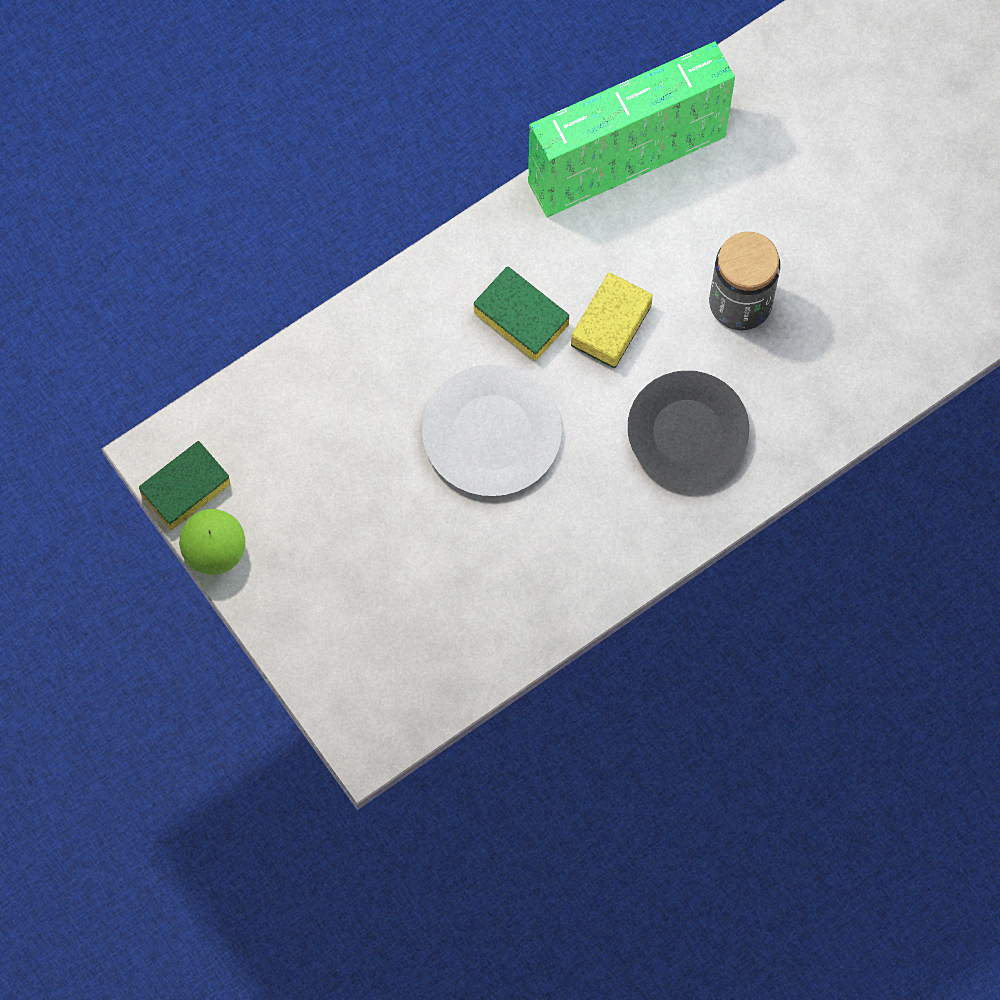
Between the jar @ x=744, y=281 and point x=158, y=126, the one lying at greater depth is point x=158, y=126.
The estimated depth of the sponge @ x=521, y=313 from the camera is fourteen feet.
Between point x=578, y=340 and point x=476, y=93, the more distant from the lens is point x=476, y=93.
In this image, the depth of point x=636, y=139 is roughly fourteen feet.
